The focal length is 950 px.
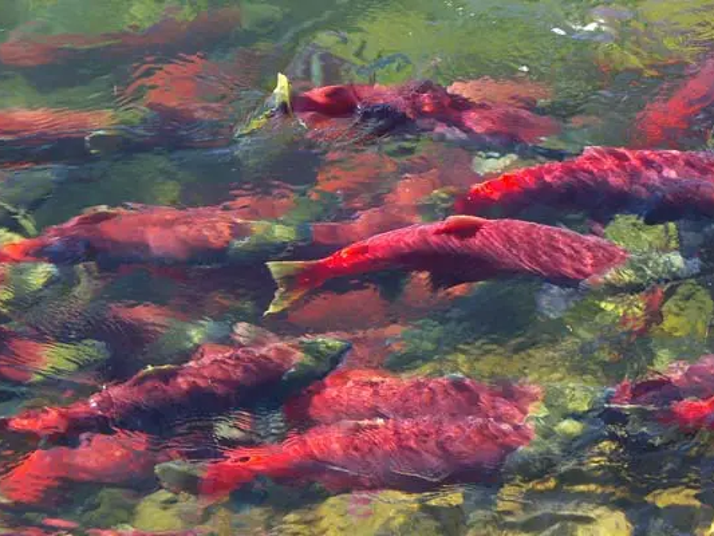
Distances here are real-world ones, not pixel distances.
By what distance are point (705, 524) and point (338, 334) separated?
5.36 feet

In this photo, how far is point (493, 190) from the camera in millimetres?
4241

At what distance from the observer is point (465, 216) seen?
12.9 feet

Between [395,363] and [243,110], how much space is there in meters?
2.03

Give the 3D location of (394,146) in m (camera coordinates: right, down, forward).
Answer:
(0.20, -0.64, 4.97)

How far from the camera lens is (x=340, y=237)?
4.38 meters

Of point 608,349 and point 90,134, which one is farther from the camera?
point 90,134

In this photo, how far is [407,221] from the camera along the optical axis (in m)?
4.48

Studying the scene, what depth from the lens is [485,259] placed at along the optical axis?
396 cm

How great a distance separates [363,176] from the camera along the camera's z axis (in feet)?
16.0

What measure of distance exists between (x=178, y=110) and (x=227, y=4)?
57.2 inches

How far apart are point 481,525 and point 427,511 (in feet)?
0.65

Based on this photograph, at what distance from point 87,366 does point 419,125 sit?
2.05 meters

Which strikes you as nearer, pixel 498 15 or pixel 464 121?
pixel 464 121

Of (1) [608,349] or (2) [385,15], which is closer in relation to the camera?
(1) [608,349]

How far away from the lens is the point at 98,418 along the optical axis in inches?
149

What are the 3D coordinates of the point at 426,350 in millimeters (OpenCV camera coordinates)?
(303, 358, 4115)

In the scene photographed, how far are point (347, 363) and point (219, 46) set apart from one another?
294 cm

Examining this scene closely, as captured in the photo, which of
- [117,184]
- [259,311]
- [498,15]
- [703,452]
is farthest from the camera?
[498,15]

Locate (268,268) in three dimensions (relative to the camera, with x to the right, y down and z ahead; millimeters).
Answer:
(-401, 3, 4301)

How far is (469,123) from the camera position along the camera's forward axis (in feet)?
15.9

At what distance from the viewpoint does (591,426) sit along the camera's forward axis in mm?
3592

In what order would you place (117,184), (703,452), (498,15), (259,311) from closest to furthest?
(703,452) → (259,311) → (117,184) → (498,15)
